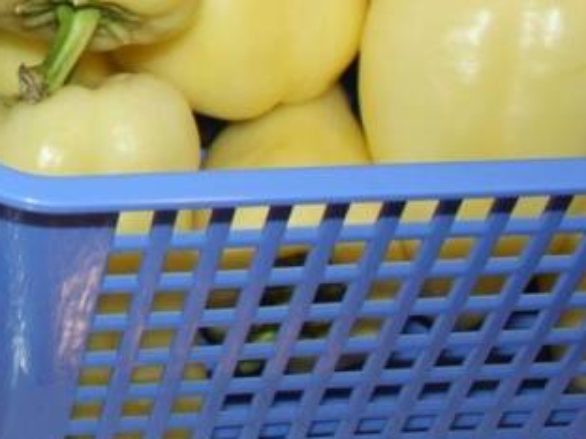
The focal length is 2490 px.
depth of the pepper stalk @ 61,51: 73.6 centimetres
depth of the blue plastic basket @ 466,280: 71.6 centimetres
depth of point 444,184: 66.7 centimetres
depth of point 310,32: 80.6 centimetres
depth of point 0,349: 70.8 centimetres
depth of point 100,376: 74.8 centimetres
